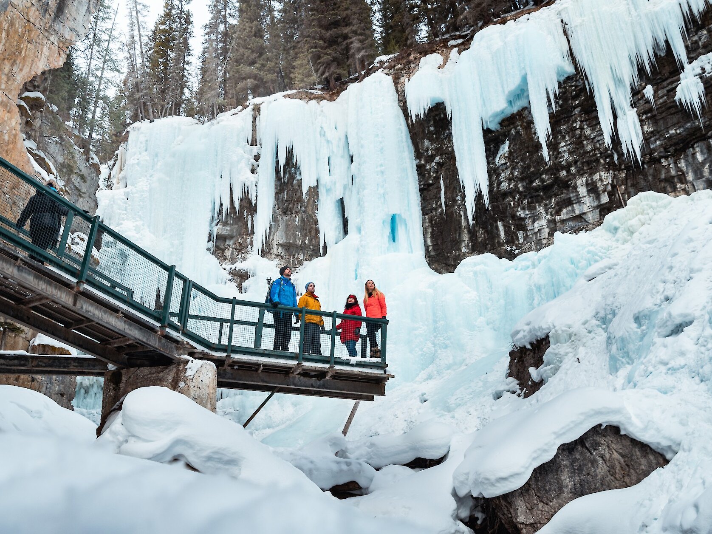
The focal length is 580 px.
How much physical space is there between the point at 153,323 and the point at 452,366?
10495 mm

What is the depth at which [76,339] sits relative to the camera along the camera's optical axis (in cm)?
742

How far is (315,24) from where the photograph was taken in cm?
2661

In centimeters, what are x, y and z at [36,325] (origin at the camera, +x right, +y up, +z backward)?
(-391, -71, -701)

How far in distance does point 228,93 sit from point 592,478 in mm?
30022

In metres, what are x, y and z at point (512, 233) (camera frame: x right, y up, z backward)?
(5.08, 1.09, -18.71)

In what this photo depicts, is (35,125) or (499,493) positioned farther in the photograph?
(35,125)

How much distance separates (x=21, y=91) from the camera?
21502mm

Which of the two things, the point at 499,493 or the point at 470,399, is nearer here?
the point at 499,493

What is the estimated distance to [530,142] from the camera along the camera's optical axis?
60.4 ft

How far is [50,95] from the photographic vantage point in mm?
26008

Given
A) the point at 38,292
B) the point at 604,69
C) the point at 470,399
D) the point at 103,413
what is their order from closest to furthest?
the point at 38,292
the point at 103,413
the point at 470,399
the point at 604,69

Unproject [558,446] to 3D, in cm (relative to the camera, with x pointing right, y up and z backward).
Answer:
(214, -189, -609)

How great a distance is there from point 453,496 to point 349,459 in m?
2.28

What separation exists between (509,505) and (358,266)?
1365 centimetres

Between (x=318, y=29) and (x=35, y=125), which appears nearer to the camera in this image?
(x=35, y=125)

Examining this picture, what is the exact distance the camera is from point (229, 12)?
3632cm

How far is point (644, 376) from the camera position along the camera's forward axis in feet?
22.6

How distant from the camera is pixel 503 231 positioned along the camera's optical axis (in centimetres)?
1886

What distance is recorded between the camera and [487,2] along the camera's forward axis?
68.1ft

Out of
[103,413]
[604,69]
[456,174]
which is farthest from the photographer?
[456,174]

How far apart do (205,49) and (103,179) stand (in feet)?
39.8

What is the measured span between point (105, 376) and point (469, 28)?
18.1 metres
